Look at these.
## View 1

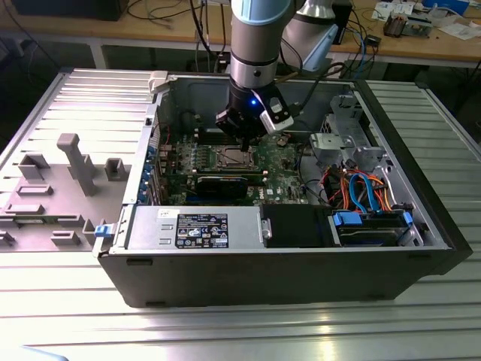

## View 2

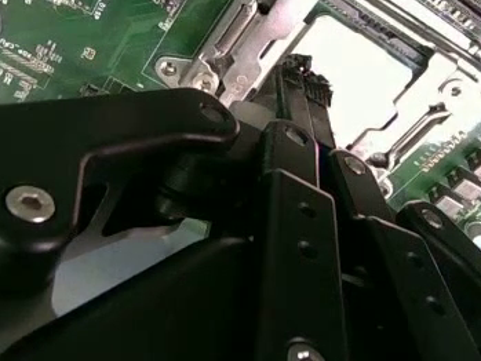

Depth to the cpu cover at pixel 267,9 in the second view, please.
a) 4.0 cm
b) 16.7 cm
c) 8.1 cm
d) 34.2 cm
b)
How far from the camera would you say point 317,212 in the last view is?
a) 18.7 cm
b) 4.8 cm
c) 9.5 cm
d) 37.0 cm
c)
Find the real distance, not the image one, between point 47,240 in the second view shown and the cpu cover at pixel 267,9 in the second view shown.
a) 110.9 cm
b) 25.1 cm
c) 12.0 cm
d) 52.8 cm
c)
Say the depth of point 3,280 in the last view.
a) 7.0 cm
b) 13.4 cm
a)
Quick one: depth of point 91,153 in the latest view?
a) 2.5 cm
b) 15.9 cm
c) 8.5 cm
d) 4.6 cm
c)
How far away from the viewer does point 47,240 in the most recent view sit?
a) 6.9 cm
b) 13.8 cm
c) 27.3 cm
a)
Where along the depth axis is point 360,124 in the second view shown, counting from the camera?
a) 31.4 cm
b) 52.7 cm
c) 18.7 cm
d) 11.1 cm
c)
